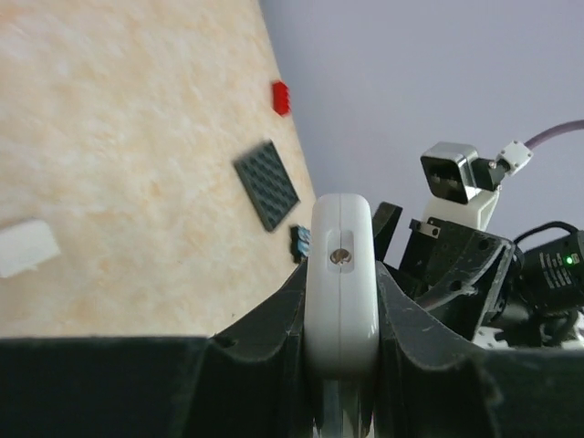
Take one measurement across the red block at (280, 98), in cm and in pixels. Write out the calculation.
Physical size ≈ 7.0 cm
Edges: (279, 80), (282, 115)
Size in the image = √((282 − 279)² + (115 − 80)²) = 35 px
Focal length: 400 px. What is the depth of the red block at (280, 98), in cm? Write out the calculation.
Depth = focal length × physical size / size in the image = 400 × 7.0 / 35 = 80.0 cm
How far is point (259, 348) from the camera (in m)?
0.071
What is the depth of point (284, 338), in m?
0.078
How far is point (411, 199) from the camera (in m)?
0.848
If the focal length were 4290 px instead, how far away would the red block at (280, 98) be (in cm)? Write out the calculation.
Depth = focal length × physical size / size in the image = 4290 × 7.0 / 35 = 858.0 cm
